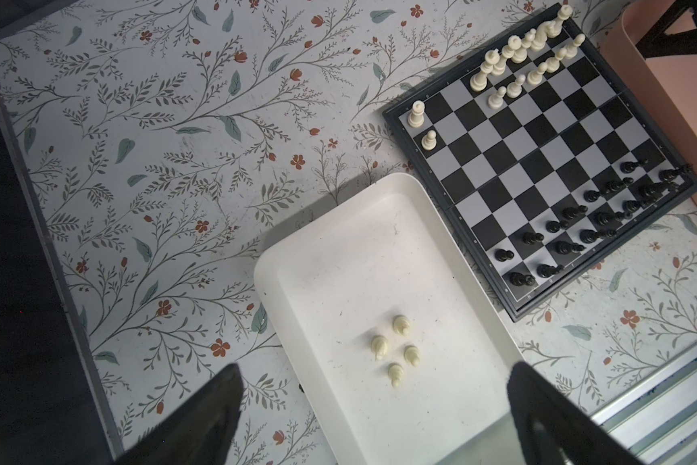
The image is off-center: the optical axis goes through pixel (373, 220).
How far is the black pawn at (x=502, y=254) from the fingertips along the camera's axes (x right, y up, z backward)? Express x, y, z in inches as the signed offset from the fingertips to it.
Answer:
(5.2, 0.8, -7.2)
